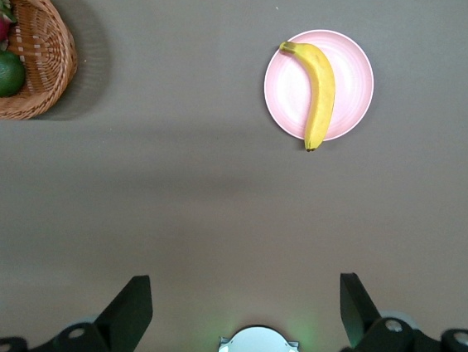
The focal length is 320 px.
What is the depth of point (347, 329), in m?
0.14
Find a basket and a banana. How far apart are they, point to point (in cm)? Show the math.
Basket: pixel (41, 38), depth ≈ 58.3 cm
Banana: pixel (313, 61), depth ≈ 55.6 cm
Offset across the image ≈ 49.7 cm
Depth offset = 58.3 - 55.6 = 2.7 cm
Total distance = √(offset across the image² + depth offset²) = √(49.7² + 2.7²) = 49.8 cm
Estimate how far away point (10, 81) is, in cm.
56.8
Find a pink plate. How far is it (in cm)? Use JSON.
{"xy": [287, 90], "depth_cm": 59.9}
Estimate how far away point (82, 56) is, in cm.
60.6
